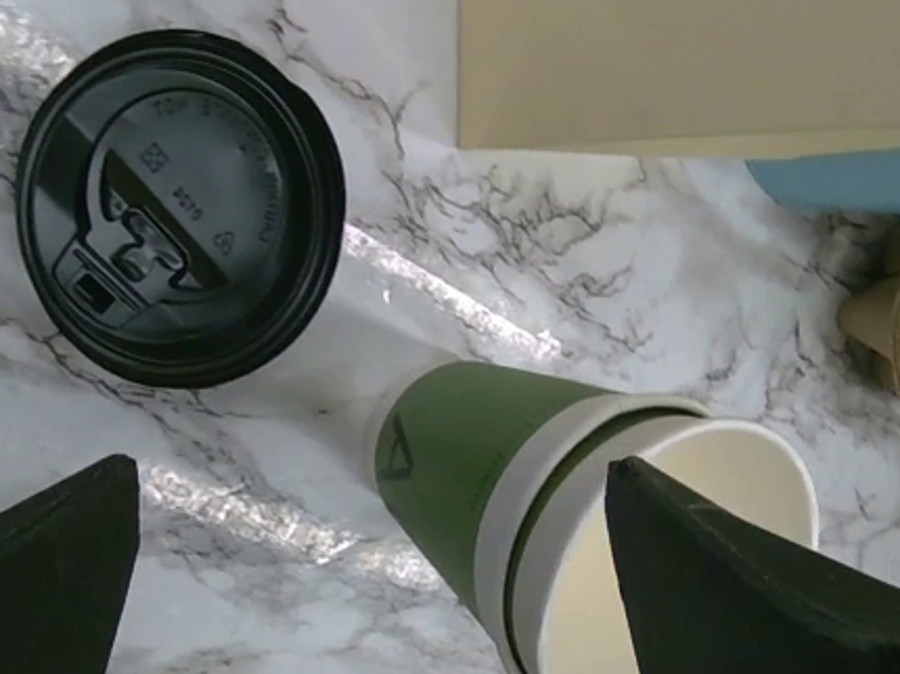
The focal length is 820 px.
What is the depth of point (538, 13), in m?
0.238
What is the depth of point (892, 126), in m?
0.152
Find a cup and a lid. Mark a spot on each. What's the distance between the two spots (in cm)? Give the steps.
Cup: pixel (492, 457), depth: about 21.2 cm
Lid: pixel (181, 185), depth: about 22.6 cm
Difference in the image plane: about 11.2 cm
Depth difference = 22.6 - 21.2 = 1.4 cm
Straight-line distance = sqrt(difference in the image plane^2 + depth difference^2) = sqrt(11.2^2 + 1.4^2) = 11.3 cm
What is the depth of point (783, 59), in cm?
17.0
